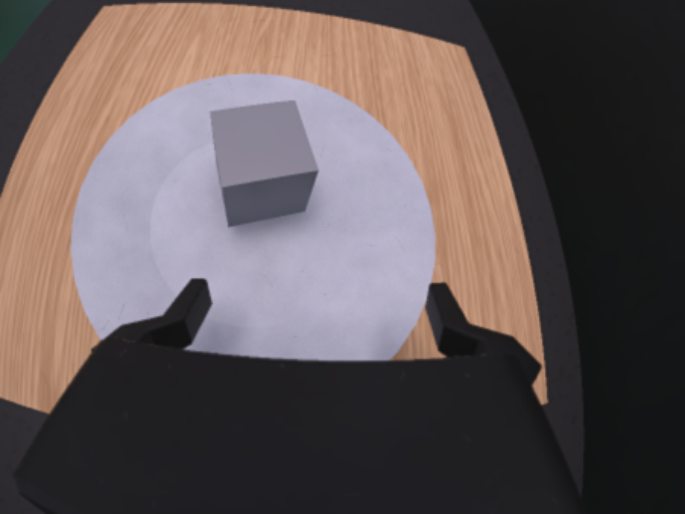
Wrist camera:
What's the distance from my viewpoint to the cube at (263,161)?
Around 14.6 cm
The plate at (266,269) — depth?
Around 17.6 cm
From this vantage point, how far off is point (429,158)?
Around 23.0 cm
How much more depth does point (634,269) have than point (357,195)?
Around 18.5 cm
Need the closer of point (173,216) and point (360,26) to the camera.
Point (173,216)
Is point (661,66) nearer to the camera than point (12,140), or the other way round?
Point (12,140)
